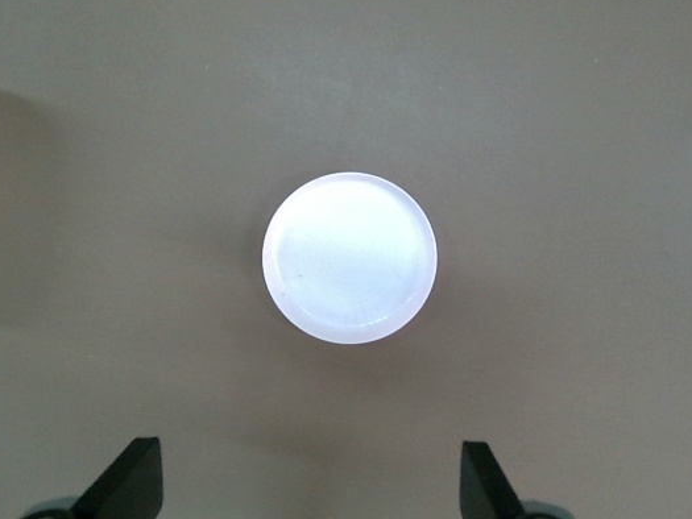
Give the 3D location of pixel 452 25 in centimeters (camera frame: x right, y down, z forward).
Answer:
(10.7, -23.5, 51.2)

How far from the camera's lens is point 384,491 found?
605mm

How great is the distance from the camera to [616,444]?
58.9 cm

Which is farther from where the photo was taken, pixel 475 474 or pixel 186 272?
pixel 186 272

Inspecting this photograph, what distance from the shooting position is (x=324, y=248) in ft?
1.809

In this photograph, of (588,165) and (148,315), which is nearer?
(588,165)

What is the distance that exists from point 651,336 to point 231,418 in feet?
1.603

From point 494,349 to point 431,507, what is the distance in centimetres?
21.2

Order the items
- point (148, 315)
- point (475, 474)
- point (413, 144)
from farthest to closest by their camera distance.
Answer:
point (148, 315), point (413, 144), point (475, 474)

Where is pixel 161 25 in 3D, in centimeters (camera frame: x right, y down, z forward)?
(-18.7, -23.7, 51.8)

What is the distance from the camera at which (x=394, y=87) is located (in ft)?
1.719

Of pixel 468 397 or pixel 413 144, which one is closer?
pixel 413 144

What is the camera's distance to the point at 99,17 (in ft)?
1.697

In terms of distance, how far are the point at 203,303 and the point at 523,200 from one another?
36.7 cm

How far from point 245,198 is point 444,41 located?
0.260 metres

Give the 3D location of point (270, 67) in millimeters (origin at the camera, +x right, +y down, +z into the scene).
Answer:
(-77, -196, 523)

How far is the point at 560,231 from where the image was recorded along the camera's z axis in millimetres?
546

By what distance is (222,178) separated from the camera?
1.786ft

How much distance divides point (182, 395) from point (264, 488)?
5.88 inches

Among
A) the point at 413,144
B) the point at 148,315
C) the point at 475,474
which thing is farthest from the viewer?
the point at 148,315

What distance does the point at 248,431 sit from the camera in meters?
0.594

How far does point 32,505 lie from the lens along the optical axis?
61.8 centimetres

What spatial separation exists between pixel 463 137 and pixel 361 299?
0.203 meters
